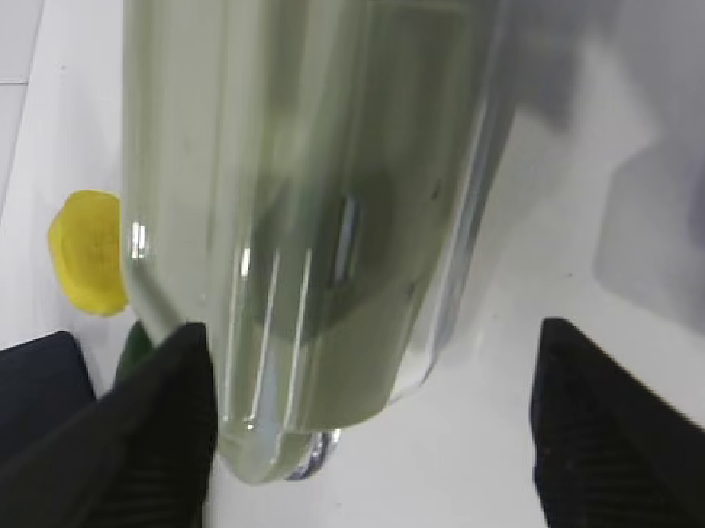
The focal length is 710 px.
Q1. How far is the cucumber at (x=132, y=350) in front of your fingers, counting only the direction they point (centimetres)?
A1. 17.1 cm along the approach axis.

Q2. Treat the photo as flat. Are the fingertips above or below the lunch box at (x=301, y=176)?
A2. The fingertips appear below the lunch box at (x=301, y=176) in the photo.

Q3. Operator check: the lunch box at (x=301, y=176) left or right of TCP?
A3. Looks like left.

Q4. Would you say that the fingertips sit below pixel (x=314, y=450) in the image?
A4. No.

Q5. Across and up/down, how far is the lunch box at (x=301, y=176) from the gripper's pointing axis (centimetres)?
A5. Go 1.1 cm left and 3.0 cm up.

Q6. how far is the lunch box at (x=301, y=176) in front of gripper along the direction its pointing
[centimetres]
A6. 1.5 cm or so.

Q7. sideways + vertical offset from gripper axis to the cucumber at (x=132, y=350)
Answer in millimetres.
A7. Shift 103 mm left and 112 mm down.

